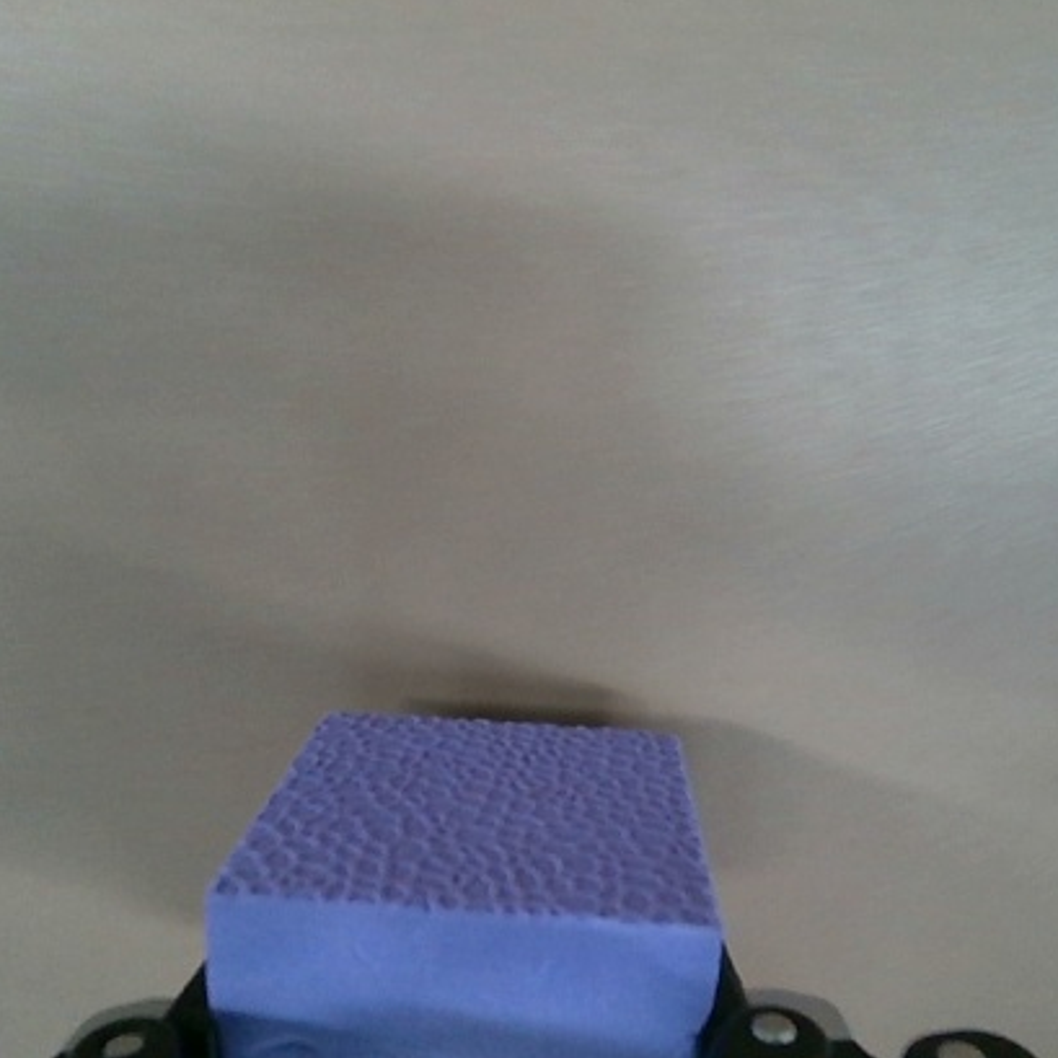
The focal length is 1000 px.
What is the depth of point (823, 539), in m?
0.177
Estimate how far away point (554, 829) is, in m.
0.133
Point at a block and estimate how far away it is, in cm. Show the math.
Position in the image: (464, 914)
Opposite edges: (208, 949), (720, 949)
Apparent span = 720 - 208 = 512 px
Physical span ≈ 5.9 cm
Depth = focal length × physical span / apparent span = 1000 × 5.9 / 512 = 11.5 cm
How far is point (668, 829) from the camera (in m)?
0.136
